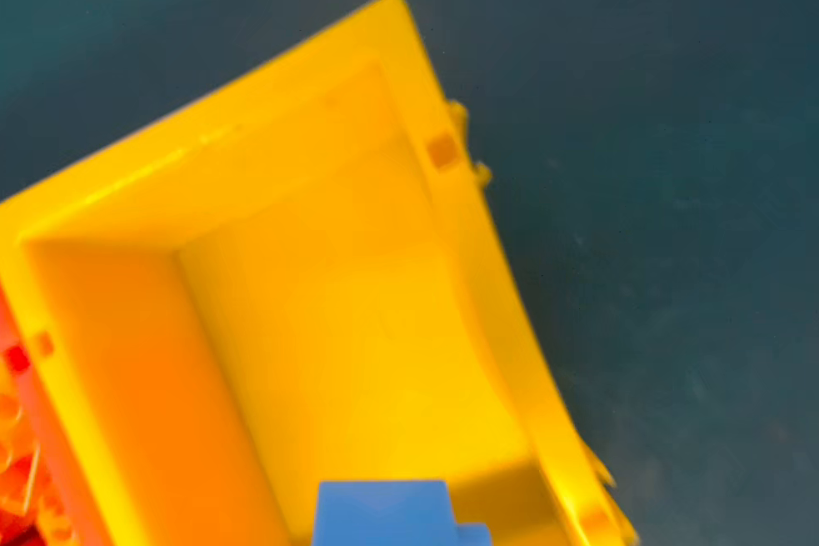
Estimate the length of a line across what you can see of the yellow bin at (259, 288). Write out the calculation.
Physical size ≈ 11.5 cm
Edge pixels: (88, 478), (520, 304)
Apparent size = sqrt((520 - 88)^2 + (478 - 304)^2) = 466 px
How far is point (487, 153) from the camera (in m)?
0.201
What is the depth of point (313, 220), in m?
0.208
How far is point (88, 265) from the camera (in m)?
0.161
